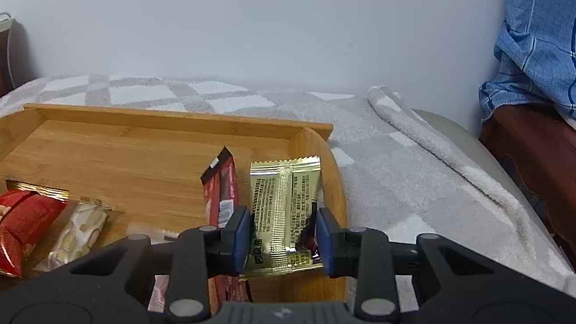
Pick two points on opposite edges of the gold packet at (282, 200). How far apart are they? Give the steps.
True size ≈ 5.3 cm
Edge pixels: (282, 160), (282, 275)
Apparent size = 275 - 160 = 115 px
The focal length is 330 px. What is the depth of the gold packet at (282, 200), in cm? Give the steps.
Depth = focal length × true size / apparent size = 330 × 5.3 / 115 = 15.2 cm
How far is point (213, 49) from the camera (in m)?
0.536
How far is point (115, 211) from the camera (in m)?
0.218
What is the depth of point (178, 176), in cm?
26.3
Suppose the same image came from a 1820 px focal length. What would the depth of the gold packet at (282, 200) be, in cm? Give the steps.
Depth = focal length × true size / apparent size = 1820 × 5.3 / 115 = 83.9 cm
